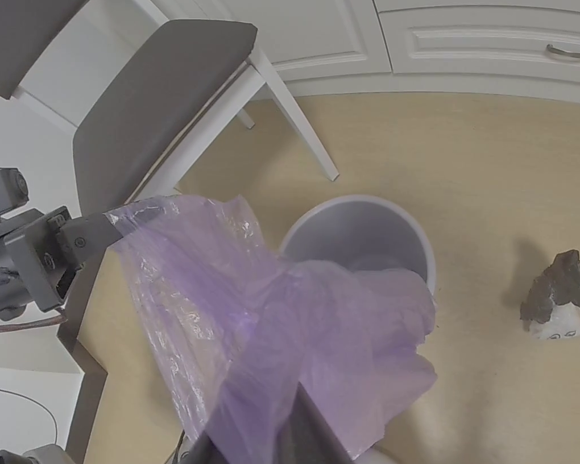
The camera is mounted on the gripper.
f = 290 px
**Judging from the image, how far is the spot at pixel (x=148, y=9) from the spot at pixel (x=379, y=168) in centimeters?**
around 65.6 centimeters

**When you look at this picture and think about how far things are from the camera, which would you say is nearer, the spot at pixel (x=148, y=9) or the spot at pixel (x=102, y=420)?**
the spot at pixel (x=148, y=9)

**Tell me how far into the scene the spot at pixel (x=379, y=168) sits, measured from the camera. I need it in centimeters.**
around 69.3 centimeters

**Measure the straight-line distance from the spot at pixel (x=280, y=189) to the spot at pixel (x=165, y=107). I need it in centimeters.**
around 45.1 centimeters

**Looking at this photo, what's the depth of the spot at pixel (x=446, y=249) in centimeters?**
around 56.9 centimeters

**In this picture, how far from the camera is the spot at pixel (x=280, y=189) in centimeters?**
around 79.8 centimeters

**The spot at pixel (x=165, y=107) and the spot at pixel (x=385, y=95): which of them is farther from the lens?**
the spot at pixel (x=385, y=95)

